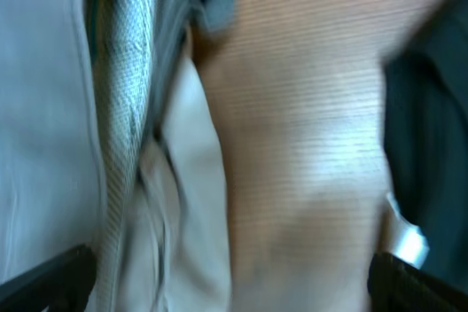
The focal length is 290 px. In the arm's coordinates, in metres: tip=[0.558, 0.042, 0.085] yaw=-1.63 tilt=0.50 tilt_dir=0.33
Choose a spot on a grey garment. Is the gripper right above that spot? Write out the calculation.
Grey garment: pixel (27, 178)
Where the gripper would land: (261, 214)
Error right in the image: about -0.069 m
Error up in the image: about 0.027 m
Image right, in the arm's axes = (cos(yaw), sin(yaw)) = (cos(-1.63), sin(-1.63)) = (-0.059, -0.998)
Image up, in the arm's axes = (-sin(yaw), cos(yaw)) = (0.998, -0.059)
Move = error right * image right + error up * image up = -0.069 * (-0.059, -0.998) + 0.027 * (0.998, -0.059) = (0.031, 0.067) m
New position = tip + move = (0.558, 0.042) + (0.031, 0.067) = (0.589, 0.109) m
Distance to move = sqrt(0.031^2 + 0.067^2) = 0.074 m
Lined up (within 0.02 m)? 0.074 >= 0.02, so no
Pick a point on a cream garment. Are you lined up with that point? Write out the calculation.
Cream garment: pixel (175, 286)
Where the gripper would land: (261, 214)
Error right in the image: about -0.045 m
Error up in the image: about -0.037 m
Image right, in the arm's axes = (cos(yaw), sin(yaw)) = (cos(-1.63), sin(-1.63)) = (-0.059, -0.998)
Image up, in the arm's axes = (-sin(yaw), cos(yaw)) = (0.998, -0.059)
Move = error right * image right + error up * image up = -0.045 * (-0.059, -0.998) + (-0.037) * (0.998, -0.059) = (-0.034, 0.047) m
New position = tip + move = (0.558, 0.042) + (-0.034, 0.047) = (0.524, 0.089) m
Distance to move = sqrt((-0.034)^2 + 0.047^2) = 0.058 m
Lined up (within 0.02 m)? 0.058 >= 0.02, so no
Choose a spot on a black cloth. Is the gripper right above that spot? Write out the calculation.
Black cloth: pixel (450, 113)
Where the gripper would land: (261, 214)
Error right in the image: about 0.103 m
Error up in the image: about 0.060 m
Image right, in the arm's axes = (cos(yaw), sin(yaw)) = (cos(-1.63), sin(-1.63)) = (-0.059, -0.998)
Image up, in the arm's axes = (-sin(yaw), cos(yaw)) = (0.998, -0.059)
Move = error right * image right + error up * image up = 0.103 * (-0.059, -0.998) + 0.060 * (0.998, -0.059) = (0.054, -0.106) m
New position = tip + move = (0.558, 0.042) + (0.054, -0.106) = (0.612, -0.064) m
Distance to move = sqrt(0.054^2 + (-0.106)^2) = 0.119 m
Lined up (within 0.02 m)? 0.119 >= 0.02, so no
